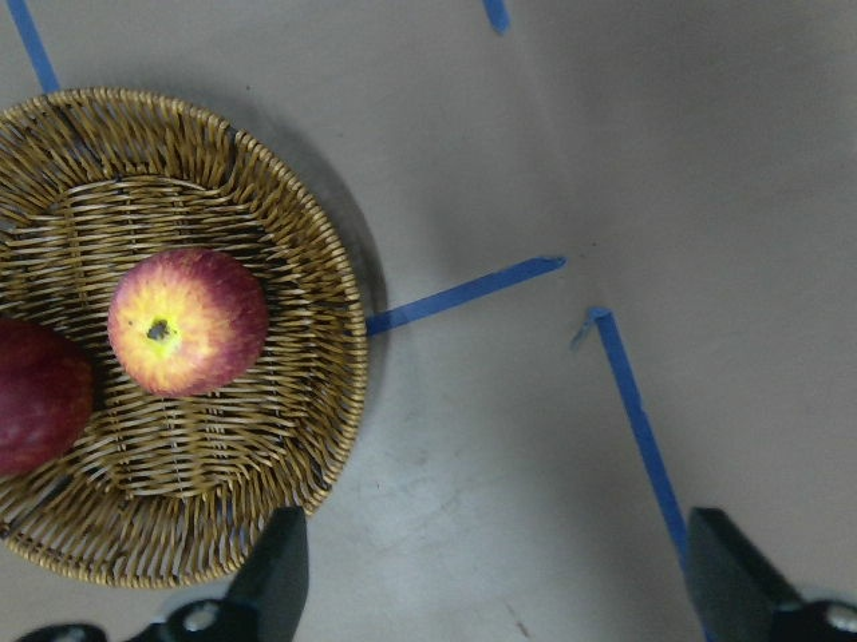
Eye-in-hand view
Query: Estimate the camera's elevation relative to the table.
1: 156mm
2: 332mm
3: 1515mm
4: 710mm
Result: 2
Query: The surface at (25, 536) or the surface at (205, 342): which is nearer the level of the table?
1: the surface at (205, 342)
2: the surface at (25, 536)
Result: 2
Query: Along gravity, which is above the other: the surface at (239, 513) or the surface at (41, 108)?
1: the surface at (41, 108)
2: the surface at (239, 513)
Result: 1
